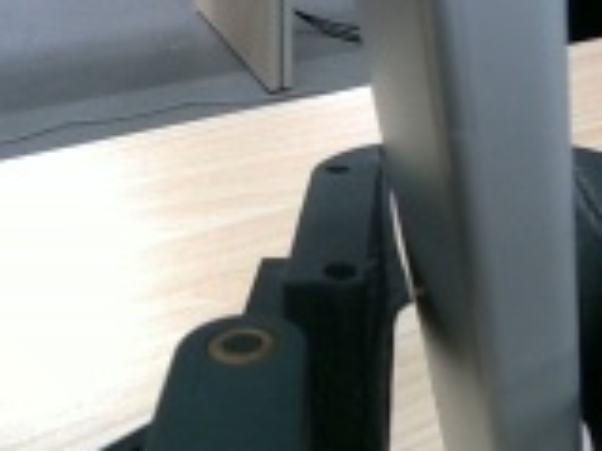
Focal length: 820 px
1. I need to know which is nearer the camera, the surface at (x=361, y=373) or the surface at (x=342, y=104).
surface at (x=361, y=373)
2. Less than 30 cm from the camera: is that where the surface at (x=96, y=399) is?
no
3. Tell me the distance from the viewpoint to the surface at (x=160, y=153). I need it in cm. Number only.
53.7
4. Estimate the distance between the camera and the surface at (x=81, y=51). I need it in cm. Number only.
214.3
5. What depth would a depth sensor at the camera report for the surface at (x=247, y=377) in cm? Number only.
6.7
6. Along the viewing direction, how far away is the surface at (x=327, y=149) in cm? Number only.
54.1
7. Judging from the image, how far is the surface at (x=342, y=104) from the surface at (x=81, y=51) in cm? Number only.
169.5
